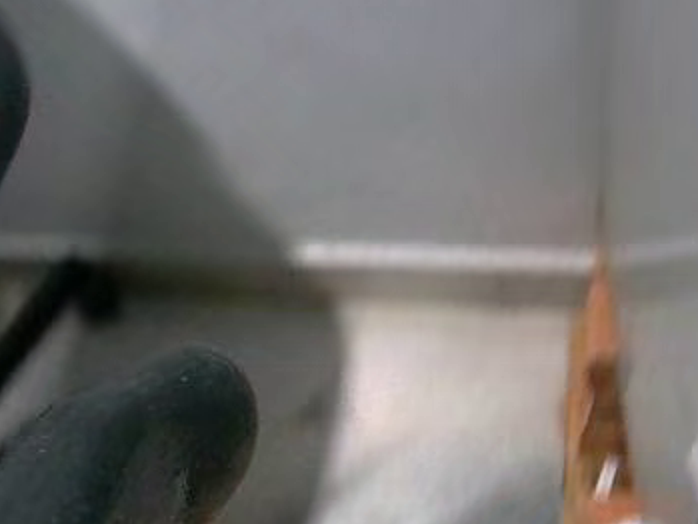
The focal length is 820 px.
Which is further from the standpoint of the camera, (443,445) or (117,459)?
(443,445)

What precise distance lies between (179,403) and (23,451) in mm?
16

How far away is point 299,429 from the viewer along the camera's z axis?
89.1cm

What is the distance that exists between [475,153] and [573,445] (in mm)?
299

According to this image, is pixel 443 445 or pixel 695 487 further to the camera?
pixel 443 445

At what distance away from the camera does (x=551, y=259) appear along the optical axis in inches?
34.30

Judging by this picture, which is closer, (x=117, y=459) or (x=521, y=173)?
(x=117, y=459)

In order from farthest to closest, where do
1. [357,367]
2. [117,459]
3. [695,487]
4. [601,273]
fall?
[357,367], [601,273], [695,487], [117,459]

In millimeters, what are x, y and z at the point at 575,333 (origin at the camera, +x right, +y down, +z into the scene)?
(248, 78, 882)

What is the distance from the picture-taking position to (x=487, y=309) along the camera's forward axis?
0.938 metres

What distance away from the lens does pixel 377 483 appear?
2.757ft

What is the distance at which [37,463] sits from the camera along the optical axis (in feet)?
0.226

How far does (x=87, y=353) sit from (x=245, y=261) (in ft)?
0.711

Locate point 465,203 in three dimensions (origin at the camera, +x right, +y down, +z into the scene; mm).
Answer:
(119, -60, 843)

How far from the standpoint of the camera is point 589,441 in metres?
0.721

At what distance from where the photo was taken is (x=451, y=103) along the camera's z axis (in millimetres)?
764

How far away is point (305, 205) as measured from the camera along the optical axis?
88.8 cm

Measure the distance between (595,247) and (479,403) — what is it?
0.208m

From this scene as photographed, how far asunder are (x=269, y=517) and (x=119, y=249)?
0.369 metres

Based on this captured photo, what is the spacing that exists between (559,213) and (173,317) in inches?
18.70

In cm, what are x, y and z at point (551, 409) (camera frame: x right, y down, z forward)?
(21.5, 15.7, 85.2)

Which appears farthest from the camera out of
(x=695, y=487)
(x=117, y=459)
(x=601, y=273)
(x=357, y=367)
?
(x=357, y=367)

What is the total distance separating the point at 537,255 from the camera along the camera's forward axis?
874 mm
